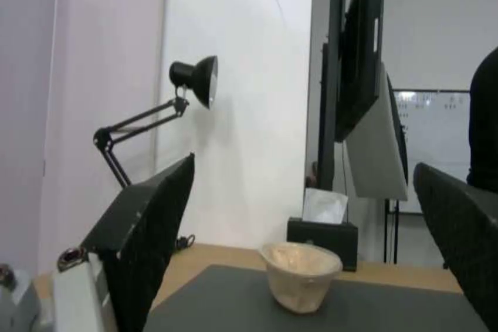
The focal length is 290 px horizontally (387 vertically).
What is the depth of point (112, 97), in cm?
100.8
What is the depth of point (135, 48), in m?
1.009
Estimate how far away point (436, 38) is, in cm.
286.8
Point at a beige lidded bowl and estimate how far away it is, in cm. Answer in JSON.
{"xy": [300, 274], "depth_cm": 46.5}
